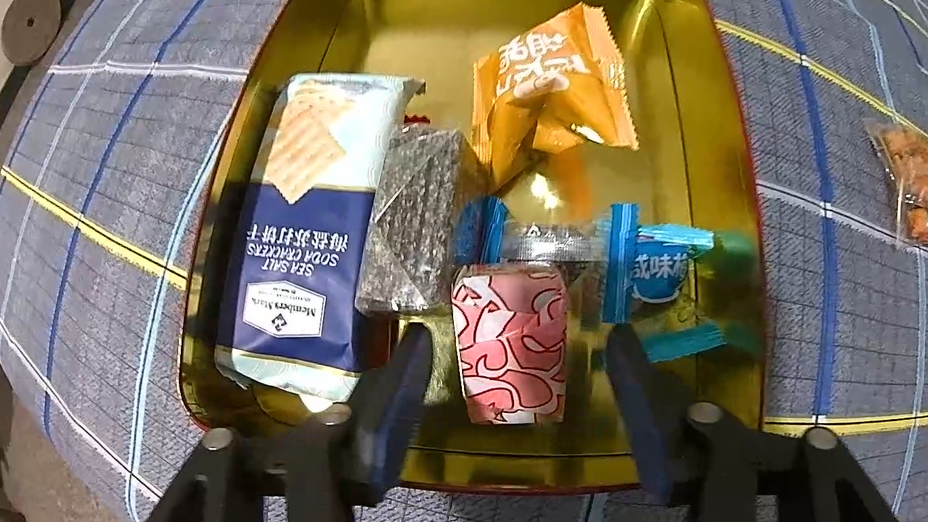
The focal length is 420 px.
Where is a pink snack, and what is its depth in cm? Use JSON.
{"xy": [506, 309], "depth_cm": 11.2}
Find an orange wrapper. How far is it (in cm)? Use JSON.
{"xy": [551, 91], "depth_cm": 13.5}
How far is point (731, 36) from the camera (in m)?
0.213
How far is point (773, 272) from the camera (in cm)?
16.5
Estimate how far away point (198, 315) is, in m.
0.100
